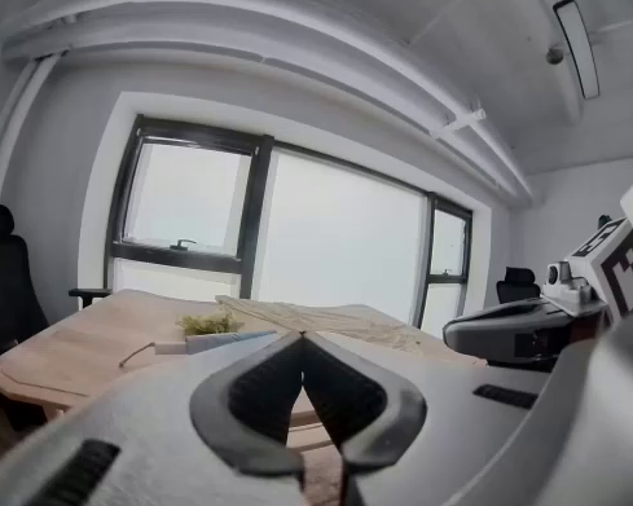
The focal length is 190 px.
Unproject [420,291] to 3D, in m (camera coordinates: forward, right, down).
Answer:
(1.932, 1.078, 0.414)

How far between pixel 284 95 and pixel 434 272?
222.2cm

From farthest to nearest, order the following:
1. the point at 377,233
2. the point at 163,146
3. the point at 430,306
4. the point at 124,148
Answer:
the point at 430,306, the point at 377,233, the point at 163,146, the point at 124,148

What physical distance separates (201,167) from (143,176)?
0.42 meters

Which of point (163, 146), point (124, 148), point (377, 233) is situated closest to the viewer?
point (124, 148)

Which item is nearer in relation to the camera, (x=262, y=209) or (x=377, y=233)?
(x=262, y=209)

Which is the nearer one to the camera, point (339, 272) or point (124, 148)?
point (124, 148)

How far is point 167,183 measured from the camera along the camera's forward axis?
3.416 feet

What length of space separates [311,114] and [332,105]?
7.34 inches

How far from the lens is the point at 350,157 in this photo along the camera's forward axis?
140.5cm

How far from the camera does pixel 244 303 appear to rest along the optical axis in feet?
2.95

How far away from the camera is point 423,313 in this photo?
191.5 centimetres

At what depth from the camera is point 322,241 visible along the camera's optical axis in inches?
59.37

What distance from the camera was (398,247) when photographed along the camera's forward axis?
1.83m

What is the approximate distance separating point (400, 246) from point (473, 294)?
1425mm

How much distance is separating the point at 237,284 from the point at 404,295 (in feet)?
5.19

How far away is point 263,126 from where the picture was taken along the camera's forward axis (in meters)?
1.07

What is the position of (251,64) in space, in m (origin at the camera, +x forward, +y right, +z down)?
(0.773, -0.344, -1.059)

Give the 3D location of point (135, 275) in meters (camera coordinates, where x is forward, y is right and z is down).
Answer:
(0.977, -1.173, 0.170)

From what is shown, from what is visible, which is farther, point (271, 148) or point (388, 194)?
point (388, 194)

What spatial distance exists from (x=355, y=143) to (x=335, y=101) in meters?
0.31

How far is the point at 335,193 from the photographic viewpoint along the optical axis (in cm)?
152.7

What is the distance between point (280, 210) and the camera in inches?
53.58
